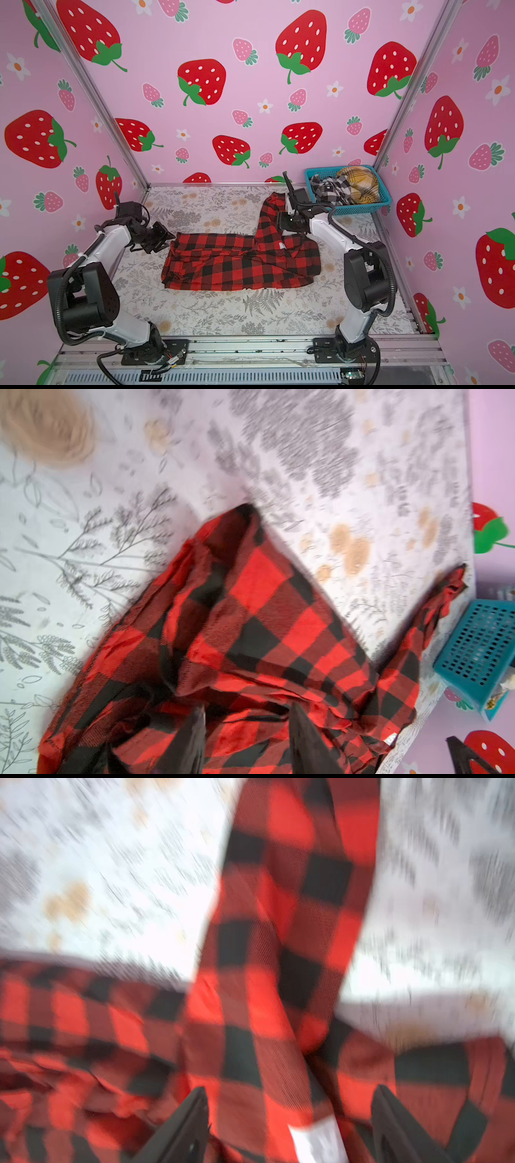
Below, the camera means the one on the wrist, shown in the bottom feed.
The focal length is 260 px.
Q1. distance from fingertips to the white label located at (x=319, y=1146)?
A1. 3.7 in

